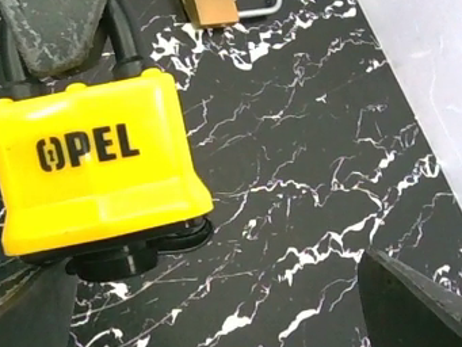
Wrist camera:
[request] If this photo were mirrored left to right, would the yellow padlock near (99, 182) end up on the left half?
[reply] no
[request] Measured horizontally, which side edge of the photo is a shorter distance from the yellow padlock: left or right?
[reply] left
